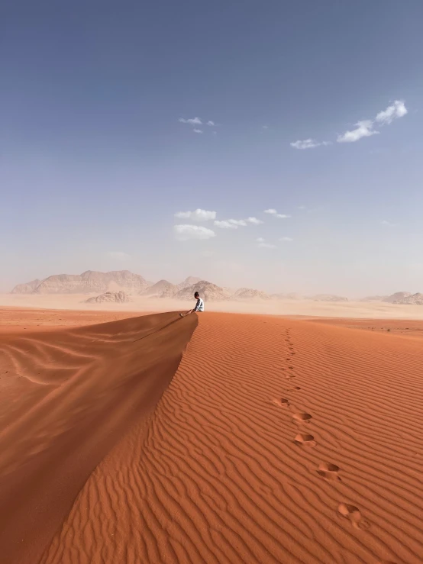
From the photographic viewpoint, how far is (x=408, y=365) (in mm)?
7684

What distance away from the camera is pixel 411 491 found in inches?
128

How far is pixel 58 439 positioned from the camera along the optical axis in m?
5.66

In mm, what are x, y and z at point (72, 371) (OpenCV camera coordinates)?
(-4340, 2782, 10258)

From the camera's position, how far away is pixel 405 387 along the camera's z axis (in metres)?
6.18

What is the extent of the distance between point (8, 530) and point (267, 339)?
7.55 meters

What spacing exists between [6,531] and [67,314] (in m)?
38.5

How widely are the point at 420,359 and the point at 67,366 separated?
34.0 ft

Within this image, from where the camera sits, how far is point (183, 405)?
557 cm

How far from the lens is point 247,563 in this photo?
103 inches

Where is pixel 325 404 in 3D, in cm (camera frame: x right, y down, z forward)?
(185, 198, 534)

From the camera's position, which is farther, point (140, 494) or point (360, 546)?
point (140, 494)

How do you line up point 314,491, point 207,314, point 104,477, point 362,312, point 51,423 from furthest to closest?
point 362,312, point 207,314, point 51,423, point 104,477, point 314,491

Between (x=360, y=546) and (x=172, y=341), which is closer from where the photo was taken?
(x=360, y=546)

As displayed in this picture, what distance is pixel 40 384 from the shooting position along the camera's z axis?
9.38m

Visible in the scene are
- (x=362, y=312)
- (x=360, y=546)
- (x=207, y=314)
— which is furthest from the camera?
(x=362, y=312)

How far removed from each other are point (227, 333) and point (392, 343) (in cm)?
534

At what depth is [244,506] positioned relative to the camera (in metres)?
3.18

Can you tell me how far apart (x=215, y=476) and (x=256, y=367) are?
3746 mm

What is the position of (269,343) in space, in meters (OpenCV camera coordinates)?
(1.66, 1.75, 9.46)

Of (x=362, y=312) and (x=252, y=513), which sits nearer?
(x=252, y=513)

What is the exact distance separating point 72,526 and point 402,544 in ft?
9.90

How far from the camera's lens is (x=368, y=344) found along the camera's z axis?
9.97 meters
